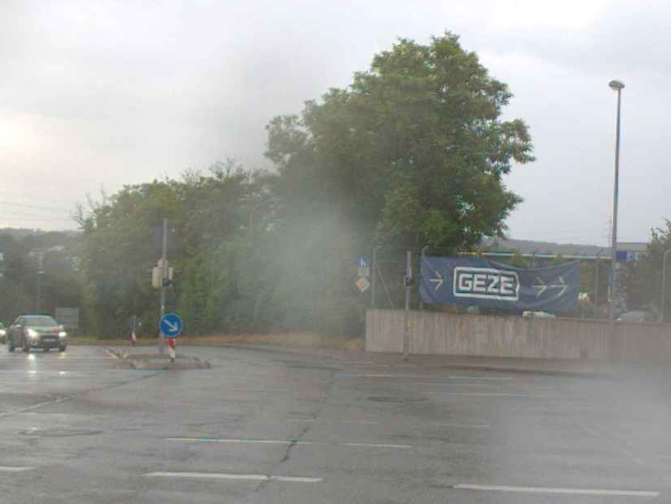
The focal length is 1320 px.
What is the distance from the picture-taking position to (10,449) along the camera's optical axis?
15252 millimetres

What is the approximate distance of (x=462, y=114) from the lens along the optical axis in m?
48.9

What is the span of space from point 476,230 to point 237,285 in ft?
110

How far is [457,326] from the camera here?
43875mm

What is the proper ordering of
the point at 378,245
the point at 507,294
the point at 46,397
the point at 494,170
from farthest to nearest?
the point at 378,245 > the point at 494,170 > the point at 507,294 > the point at 46,397

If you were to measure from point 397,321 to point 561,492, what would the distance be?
34998 mm

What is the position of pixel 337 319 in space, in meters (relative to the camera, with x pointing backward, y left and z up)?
(-55.85, -0.08, -2.69)

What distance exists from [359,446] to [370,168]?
1506 inches

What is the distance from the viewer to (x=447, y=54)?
4864cm

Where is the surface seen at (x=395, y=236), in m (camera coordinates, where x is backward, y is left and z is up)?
(-52.39, -2.38, 0.60)

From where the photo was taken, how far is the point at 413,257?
163ft

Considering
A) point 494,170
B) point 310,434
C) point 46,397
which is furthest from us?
point 494,170

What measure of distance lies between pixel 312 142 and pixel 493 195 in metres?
13.7

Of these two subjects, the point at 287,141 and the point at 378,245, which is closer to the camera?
the point at 378,245

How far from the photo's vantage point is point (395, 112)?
157ft

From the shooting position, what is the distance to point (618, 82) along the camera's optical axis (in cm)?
3829

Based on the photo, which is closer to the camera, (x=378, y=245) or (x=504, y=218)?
(x=504, y=218)

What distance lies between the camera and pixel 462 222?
49.8 metres

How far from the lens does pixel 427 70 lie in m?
49.3

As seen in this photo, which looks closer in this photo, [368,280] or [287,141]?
[368,280]

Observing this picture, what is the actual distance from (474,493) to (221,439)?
556 cm

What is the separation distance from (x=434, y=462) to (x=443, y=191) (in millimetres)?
34522

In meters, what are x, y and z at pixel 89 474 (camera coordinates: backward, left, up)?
(-12.68, 2.28, -1.98)
